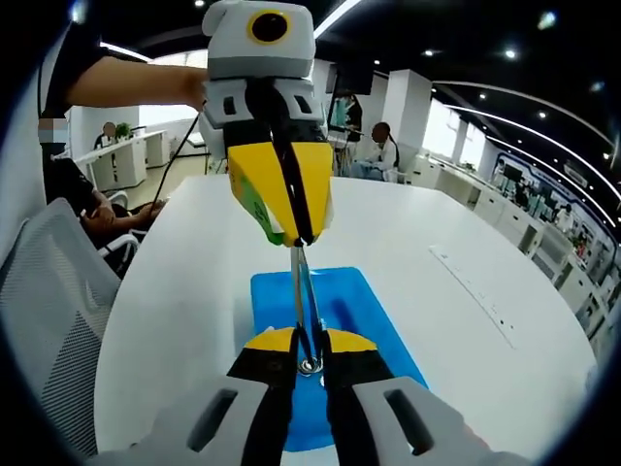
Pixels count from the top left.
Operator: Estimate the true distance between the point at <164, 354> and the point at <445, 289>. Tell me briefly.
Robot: Roughly 0.414 m.
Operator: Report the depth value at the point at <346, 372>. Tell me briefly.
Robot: 0.067 m, roughly.
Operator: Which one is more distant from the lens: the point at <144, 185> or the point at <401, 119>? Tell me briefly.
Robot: I think the point at <401, 119>.
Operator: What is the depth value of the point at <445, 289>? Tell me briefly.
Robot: Estimated at 0.293 m.
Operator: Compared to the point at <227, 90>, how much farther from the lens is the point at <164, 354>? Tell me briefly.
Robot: The point at <164, 354> is 0.044 m farther back.
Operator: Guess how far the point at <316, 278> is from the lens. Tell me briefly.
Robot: Depth: 0.221 m.
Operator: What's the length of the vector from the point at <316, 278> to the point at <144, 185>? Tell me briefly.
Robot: About 3.271 m.
